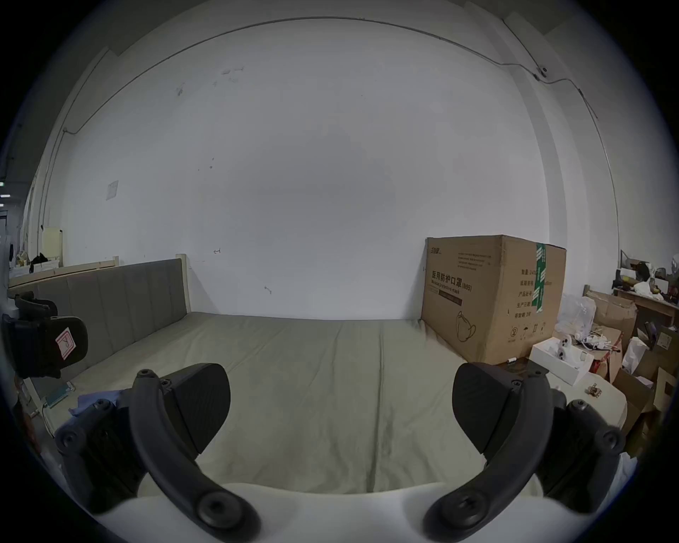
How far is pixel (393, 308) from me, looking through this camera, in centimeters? Maybe 115.8 cm.
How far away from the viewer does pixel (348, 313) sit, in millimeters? Roughly 1148 mm from the viewpoint.
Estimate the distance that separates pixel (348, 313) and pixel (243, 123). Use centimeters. That's roughly 137.3 cm.
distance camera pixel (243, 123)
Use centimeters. It's roughly 95.5 cm from the lens.
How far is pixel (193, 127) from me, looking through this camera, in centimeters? Its depth is about 92.4 cm.
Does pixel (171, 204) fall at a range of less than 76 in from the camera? yep
